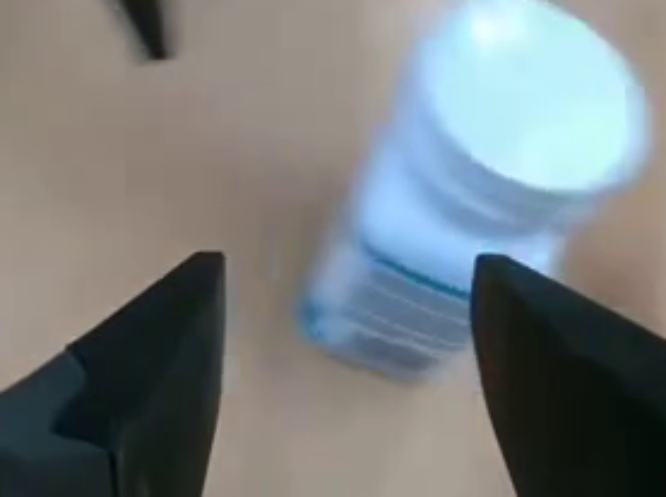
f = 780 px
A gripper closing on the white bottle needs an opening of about 4 centimeters.
